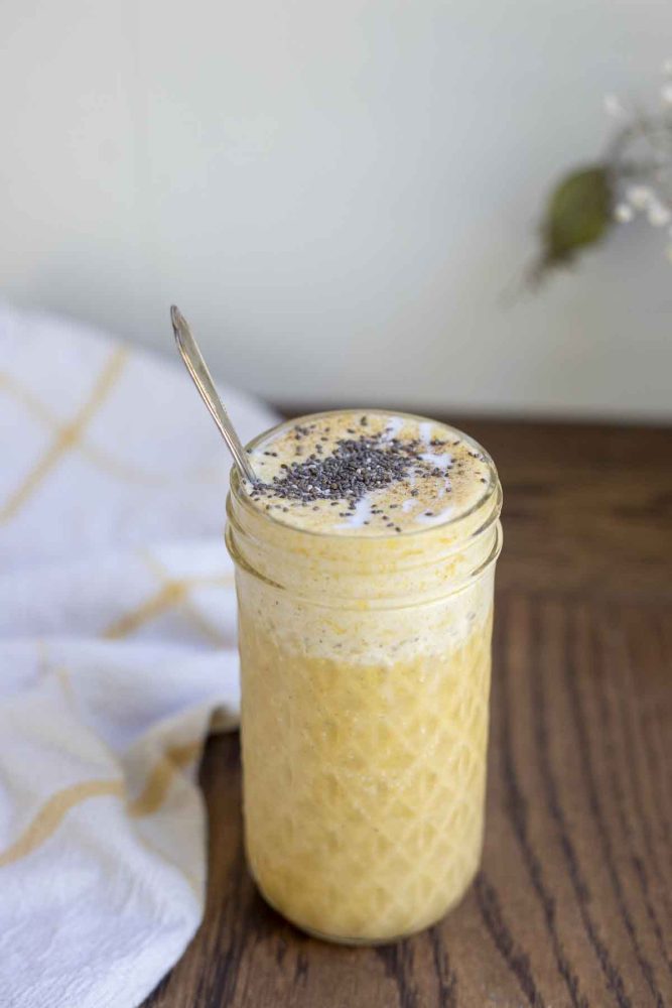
The jar neck at [364, 554] sits 46 cm from the camera.
The estimated depth of the jar rim at [381, 535] from the camera is 46 cm.
A straight line from the jar rim at [381, 535] to the jar base at [363, 940] would be 13 cm long.
The actual distance between the metal spoon at [209, 391] and the mason jar at [364, 714] is close to 10 cm.
From the lens, the jar base at [363, 940] is about 52 cm away.
